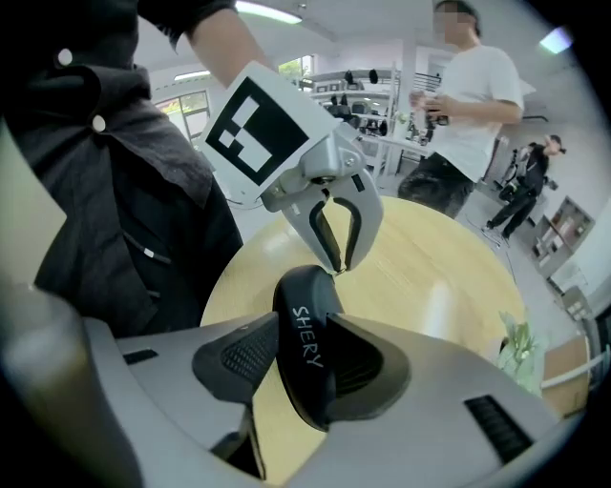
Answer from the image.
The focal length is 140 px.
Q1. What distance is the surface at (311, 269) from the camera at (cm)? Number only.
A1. 15.3

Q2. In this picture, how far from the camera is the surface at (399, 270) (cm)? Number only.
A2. 20.0

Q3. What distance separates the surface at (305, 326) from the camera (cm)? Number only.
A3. 10.8

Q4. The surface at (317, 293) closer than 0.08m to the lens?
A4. Nope.

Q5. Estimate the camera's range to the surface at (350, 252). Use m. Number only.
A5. 0.153

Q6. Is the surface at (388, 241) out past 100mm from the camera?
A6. Yep.

